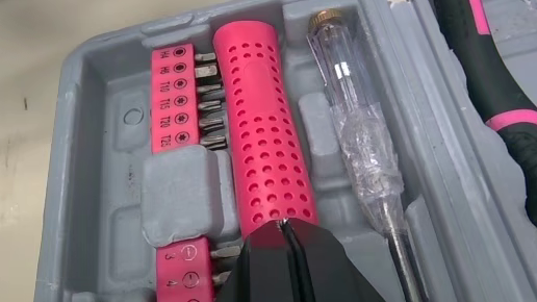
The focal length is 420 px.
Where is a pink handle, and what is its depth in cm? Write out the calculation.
Location: (267, 142)
Edge pixels: (228, 132), (291, 119)
Span in the image = sqrt((291 - 228)^2 + (132 - 119)^2) = 64 px
Real span ≈ 2.0 cm
Depth = focal length * real span / span in the image = 420 * 2.0 / 64 = 13.1 cm
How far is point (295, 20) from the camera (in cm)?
14.5
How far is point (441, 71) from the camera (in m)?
0.13
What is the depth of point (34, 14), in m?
0.20
